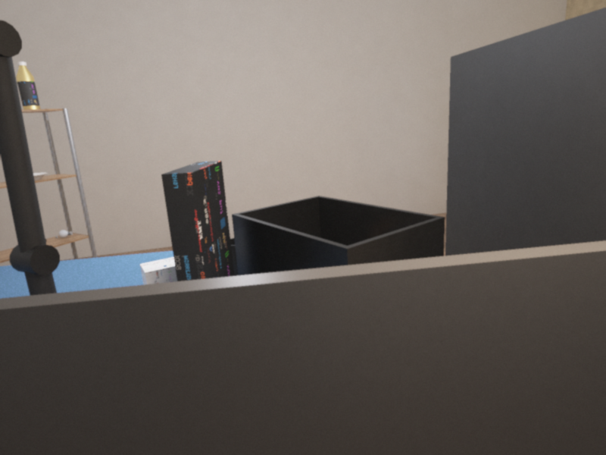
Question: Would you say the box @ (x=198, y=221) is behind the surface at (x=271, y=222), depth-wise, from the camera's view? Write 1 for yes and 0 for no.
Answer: 0

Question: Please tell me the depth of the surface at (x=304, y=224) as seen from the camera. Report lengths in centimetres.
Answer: About 107.6 centimetres

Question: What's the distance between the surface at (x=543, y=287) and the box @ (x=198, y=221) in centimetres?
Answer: About 57.0 centimetres

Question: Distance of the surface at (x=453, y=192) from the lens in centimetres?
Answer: About 129.8 centimetres

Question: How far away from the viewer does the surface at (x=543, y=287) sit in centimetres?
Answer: About 30.4 centimetres

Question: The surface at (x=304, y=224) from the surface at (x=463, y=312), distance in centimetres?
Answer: About 78.4 centimetres

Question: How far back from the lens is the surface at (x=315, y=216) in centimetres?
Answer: About 109.5 centimetres

